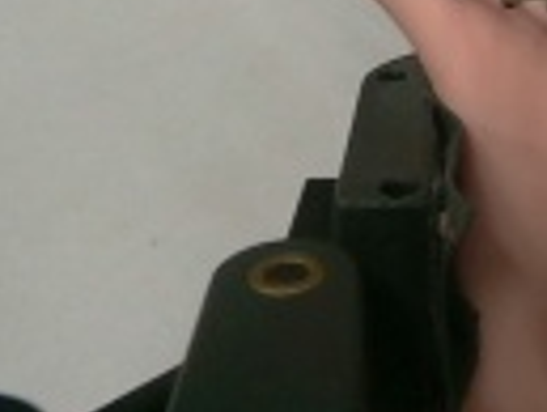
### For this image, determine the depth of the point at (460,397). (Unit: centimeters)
The point at (460,397) sits about 8.1 centimeters away.

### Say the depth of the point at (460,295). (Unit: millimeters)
Depth: 82 millimeters.

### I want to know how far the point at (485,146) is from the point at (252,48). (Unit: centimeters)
It's about 15.2 centimeters.

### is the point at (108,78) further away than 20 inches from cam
no

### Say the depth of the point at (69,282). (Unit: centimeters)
The camera is 20.0 centimeters from the point at (69,282).

